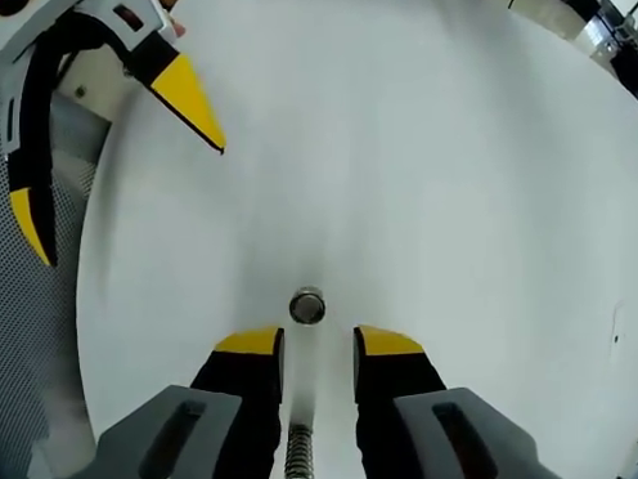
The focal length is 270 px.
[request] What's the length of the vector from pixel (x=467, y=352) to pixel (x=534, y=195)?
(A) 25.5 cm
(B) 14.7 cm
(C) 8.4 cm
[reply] (B) 14.7 cm
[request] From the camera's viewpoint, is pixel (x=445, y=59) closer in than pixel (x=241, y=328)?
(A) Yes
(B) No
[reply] (B) No
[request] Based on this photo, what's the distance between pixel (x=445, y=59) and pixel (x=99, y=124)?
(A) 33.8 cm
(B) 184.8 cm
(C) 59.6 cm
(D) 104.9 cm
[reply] (A) 33.8 cm
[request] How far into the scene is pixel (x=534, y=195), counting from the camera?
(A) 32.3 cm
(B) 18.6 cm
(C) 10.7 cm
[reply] (B) 18.6 cm
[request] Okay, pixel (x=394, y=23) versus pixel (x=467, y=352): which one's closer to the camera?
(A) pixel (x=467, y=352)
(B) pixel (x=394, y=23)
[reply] (A) pixel (x=467, y=352)
